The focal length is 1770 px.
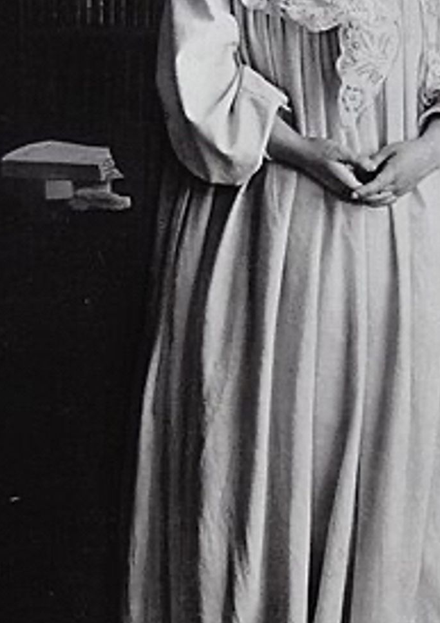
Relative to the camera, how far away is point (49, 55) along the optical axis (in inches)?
95.5

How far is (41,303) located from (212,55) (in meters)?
0.54

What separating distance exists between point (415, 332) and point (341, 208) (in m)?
0.17

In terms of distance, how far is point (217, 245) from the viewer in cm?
205

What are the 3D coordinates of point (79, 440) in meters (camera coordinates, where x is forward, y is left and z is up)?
(2.30, 0.18, -0.17)

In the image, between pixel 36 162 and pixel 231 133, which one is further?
pixel 36 162

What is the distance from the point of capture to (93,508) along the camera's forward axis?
228cm

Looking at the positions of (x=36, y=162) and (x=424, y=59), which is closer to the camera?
(x=424, y=59)

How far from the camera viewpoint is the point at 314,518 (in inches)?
80.8

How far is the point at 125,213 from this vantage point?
2.25m

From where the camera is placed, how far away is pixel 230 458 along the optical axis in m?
2.05

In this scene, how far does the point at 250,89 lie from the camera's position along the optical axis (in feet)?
6.50

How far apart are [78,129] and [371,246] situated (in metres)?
0.54

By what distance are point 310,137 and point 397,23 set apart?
165 millimetres

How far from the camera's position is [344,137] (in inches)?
78.8

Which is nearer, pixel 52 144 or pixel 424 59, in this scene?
pixel 424 59

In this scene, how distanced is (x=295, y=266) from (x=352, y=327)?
3.7 inches

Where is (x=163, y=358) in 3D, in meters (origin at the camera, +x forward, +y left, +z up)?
(2.10, 0.07, -0.06)

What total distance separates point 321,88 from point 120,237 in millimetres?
391

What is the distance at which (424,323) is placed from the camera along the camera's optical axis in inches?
80.5

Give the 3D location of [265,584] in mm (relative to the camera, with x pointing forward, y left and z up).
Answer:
(2059, -52, -314)
